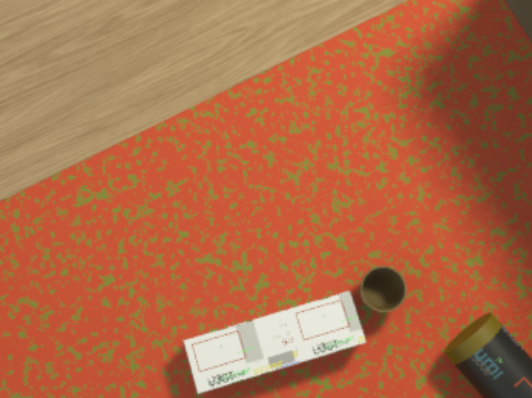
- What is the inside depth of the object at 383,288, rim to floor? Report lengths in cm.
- About 4 cm.
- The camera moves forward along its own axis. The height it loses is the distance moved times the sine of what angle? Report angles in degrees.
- About 80 deg.
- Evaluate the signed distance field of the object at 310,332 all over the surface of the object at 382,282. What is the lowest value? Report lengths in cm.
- About 1 cm.
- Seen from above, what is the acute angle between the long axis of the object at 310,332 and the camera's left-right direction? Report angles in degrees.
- About 17 deg.
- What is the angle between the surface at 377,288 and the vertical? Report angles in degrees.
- About 90 deg.
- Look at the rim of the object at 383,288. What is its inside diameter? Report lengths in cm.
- About 4 cm.
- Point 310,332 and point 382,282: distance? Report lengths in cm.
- About 11 cm.
